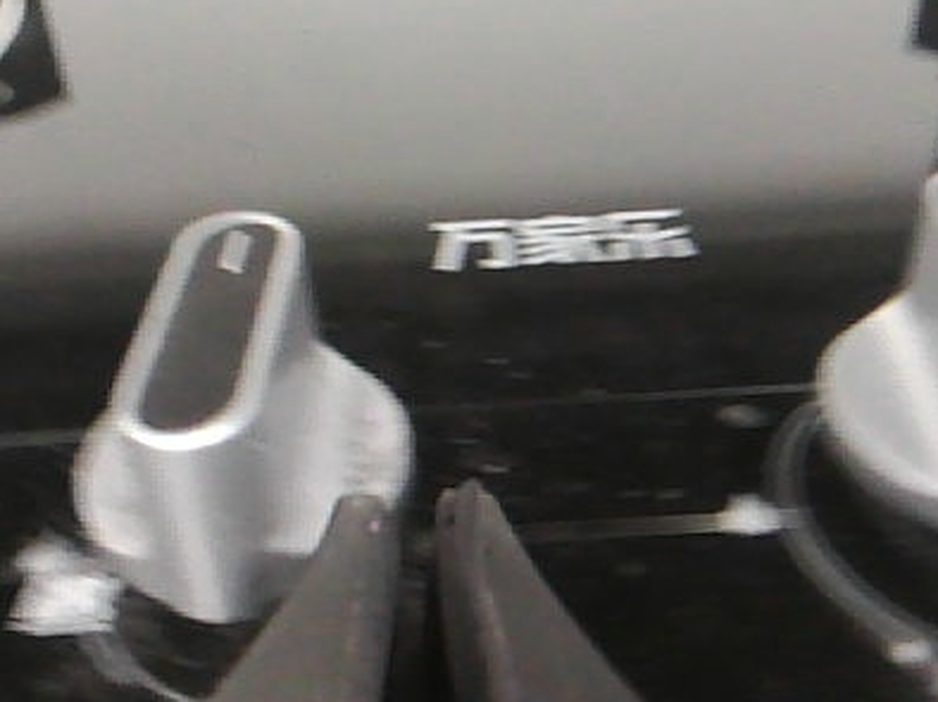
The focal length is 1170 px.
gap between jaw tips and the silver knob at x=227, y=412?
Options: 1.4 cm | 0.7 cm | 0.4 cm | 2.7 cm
2.7 cm
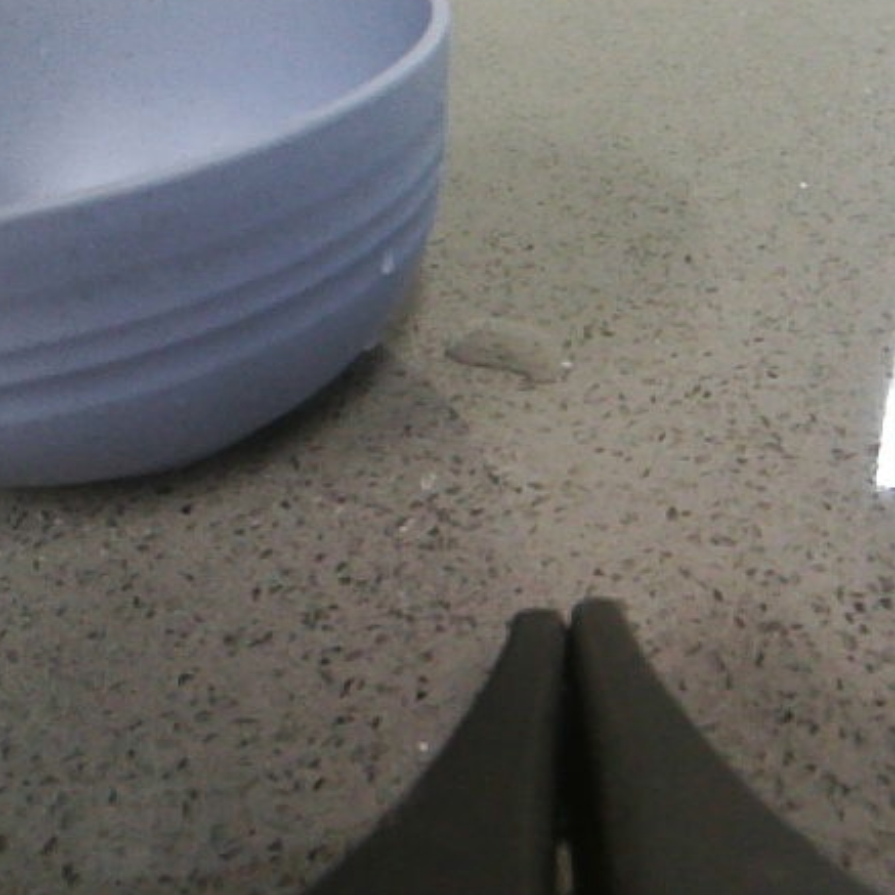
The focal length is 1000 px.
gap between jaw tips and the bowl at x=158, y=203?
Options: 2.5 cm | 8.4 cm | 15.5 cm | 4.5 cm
8.4 cm
